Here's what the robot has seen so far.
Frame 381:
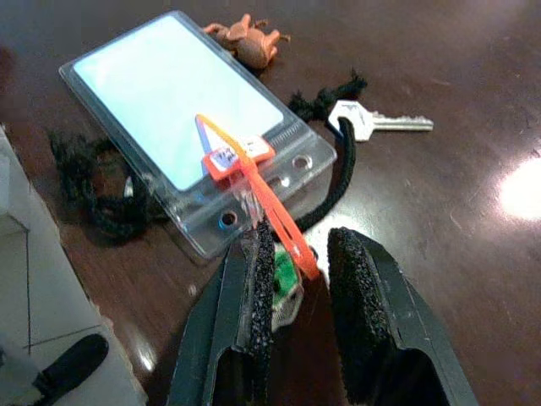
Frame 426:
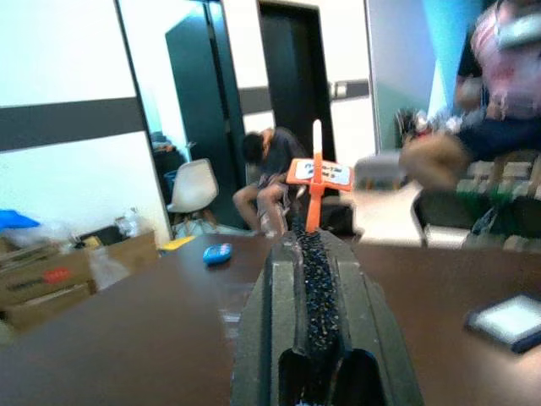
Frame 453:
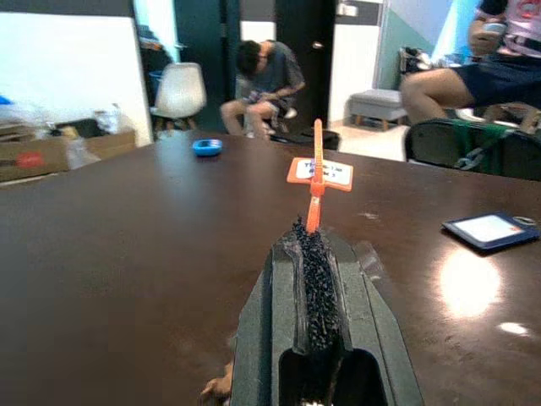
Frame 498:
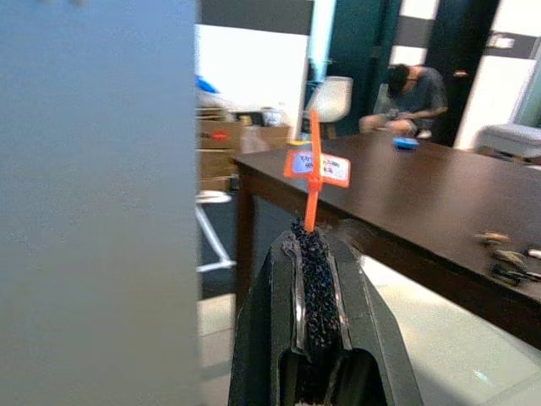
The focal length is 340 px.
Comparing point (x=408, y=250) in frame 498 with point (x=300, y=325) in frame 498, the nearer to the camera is point (x=300, y=325) in frame 498.
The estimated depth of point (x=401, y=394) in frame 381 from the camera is 68mm.
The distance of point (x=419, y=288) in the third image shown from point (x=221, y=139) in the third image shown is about 617mm.
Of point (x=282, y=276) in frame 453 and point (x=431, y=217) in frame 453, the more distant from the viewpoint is point (x=431, y=217) in frame 453.
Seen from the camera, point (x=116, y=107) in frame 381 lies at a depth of 137mm.
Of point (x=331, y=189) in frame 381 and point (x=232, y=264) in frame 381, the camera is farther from point (x=331, y=189) in frame 381.
